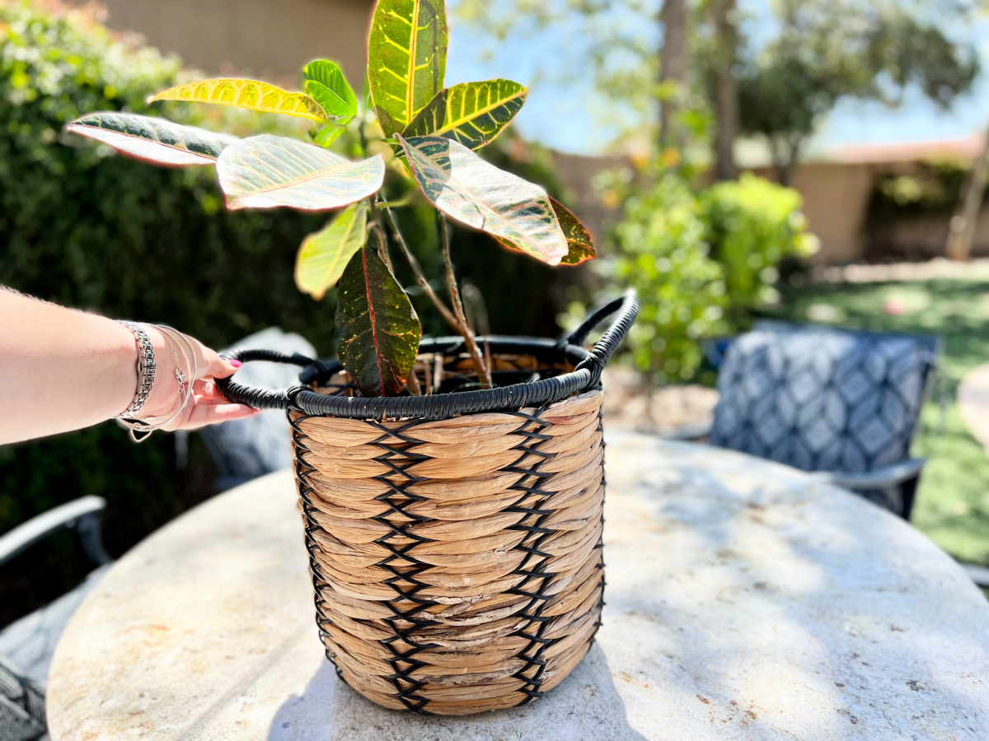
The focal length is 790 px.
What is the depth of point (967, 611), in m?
0.799
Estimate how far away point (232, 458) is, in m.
1.416
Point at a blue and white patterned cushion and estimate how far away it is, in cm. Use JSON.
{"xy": [822, 397], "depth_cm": 163.6}
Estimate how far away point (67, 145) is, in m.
1.750
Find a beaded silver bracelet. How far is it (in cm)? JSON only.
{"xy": [142, 369], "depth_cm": 62.2}
